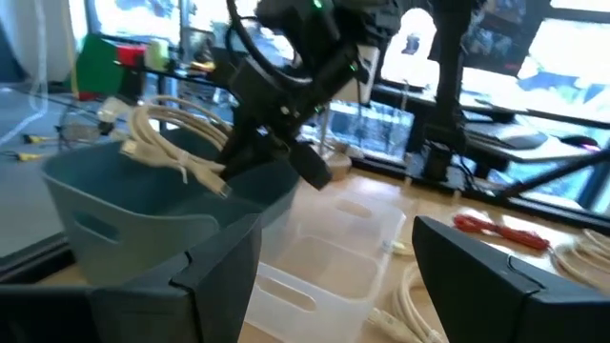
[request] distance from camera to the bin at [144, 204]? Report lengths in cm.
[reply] roughly 40.0 centimetres
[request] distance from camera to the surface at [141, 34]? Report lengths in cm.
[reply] roughly 350.4 centimetres
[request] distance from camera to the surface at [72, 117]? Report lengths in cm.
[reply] roughly 223.1 centimetres
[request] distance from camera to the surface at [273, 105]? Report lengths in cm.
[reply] roughly 29.7 centimetres
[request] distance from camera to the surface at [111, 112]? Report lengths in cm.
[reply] roughly 226.0 centimetres
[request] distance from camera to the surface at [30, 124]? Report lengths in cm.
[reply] roughly 281.4 centimetres
